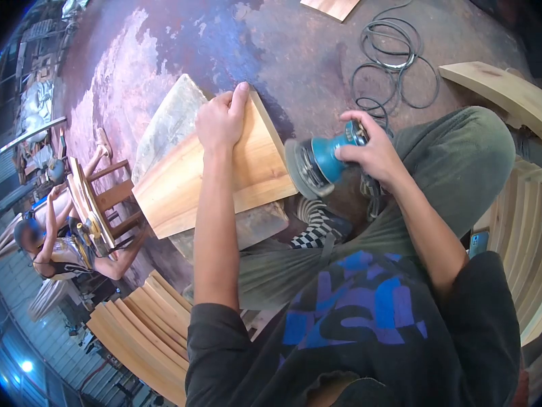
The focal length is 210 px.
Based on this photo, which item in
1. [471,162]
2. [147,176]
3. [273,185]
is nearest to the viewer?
[471,162]

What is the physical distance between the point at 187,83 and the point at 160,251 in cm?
157.7

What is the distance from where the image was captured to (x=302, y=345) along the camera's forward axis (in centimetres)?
19.9

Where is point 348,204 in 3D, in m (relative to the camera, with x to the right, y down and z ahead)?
(0.295, 0.002, 0.754)

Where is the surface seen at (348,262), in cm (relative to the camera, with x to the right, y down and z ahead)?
(15.0, 11.4, 37.3)

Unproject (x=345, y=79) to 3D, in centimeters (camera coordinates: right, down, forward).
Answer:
(23.5, -40.0, 55.1)

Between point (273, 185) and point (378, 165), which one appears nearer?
point (378, 165)

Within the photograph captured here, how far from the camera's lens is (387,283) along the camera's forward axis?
235 mm

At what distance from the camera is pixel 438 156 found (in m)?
0.242

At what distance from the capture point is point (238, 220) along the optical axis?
1.591ft

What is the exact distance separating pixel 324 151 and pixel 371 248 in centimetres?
23.4

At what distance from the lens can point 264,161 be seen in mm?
353

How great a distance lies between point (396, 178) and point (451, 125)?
145 millimetres

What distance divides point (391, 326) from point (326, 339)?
8.0cm

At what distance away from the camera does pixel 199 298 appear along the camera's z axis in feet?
0.926

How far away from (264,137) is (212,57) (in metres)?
0.656

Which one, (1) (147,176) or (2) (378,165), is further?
(1) (147,176)

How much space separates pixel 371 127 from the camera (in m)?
0.286

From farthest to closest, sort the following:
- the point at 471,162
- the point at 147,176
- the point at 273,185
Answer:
1. the point at 147,176
2. the point at 273,185
3. the point at 471,162

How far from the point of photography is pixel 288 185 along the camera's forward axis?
353 millimetres

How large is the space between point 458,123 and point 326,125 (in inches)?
18.46

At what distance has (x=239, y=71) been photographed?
0.677 metres
